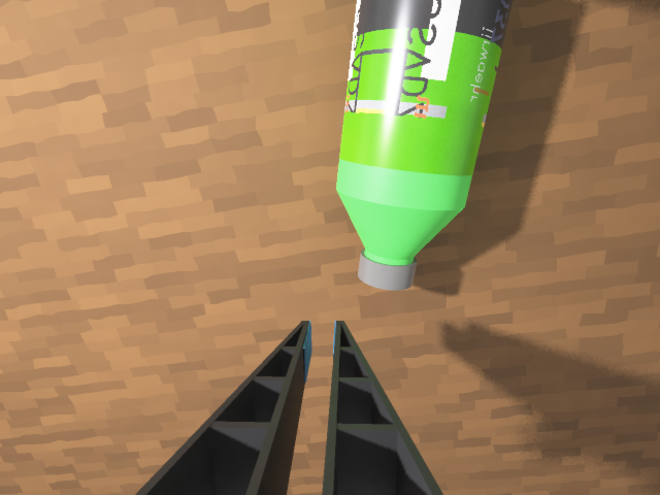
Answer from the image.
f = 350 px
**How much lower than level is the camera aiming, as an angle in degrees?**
71

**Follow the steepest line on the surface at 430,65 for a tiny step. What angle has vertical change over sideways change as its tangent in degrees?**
2

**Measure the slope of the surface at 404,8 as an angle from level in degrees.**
27

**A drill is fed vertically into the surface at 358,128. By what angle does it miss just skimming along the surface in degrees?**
38

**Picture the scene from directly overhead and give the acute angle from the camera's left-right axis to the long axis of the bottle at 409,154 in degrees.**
84

